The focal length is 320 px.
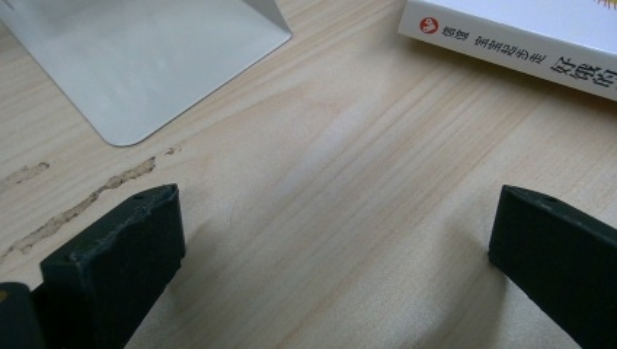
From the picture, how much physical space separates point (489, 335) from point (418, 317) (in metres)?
0.020

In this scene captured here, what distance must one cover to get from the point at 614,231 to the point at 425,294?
0.046 metres

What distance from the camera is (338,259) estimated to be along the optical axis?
96mm

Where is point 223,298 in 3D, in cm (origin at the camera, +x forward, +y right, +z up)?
(9.0, -2.4, -3.6)

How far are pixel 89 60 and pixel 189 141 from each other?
0.064 m

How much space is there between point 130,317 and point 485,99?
134 millimetres

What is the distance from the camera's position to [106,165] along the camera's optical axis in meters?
0.110

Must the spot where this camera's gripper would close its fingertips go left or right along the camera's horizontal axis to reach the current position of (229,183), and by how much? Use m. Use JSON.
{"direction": "left", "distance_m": 0.036}

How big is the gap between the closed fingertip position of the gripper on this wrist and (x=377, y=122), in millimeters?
32

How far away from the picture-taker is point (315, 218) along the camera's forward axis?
0.333 feet

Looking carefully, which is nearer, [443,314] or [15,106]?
[443,314]

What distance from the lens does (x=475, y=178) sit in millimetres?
108

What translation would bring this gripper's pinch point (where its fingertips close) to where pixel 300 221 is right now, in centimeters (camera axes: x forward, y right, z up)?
(-1.3, -1.2, -0.8)

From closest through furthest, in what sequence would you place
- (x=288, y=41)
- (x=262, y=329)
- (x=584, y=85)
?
(x=262, y=329)
(x=584, y=85)
(x=288, y=41)

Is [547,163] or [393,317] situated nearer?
[393,317]

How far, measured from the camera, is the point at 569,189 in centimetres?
10.6

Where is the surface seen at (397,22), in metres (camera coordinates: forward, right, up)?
(0.144, 0.041, 0.070)

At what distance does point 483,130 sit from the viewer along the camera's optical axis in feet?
0.383

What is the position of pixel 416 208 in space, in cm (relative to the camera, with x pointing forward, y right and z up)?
(10.3, 3.5, -1.1)

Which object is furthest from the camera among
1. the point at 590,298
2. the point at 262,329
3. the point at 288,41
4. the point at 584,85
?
the point at 288,41

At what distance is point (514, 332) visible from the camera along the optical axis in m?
0.087

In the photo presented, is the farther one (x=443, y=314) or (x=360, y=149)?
(x=360, y=149)

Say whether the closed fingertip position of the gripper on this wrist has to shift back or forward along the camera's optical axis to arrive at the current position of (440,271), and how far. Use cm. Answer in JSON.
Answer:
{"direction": "back", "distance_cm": 2.0}

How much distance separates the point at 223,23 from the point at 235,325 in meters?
0.124

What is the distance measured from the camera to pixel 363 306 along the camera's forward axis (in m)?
0.090

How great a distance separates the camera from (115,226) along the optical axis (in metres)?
0.060

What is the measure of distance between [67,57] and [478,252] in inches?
6.88
